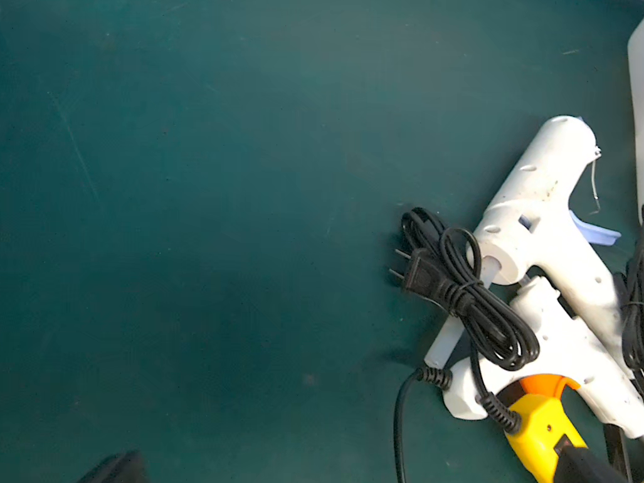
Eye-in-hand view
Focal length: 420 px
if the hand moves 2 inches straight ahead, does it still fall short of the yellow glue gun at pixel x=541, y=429 yes
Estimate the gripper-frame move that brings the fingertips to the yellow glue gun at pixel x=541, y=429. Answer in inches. Shift 3.6 inches to the right, 3.7 inches down and 2.9 inches forward.
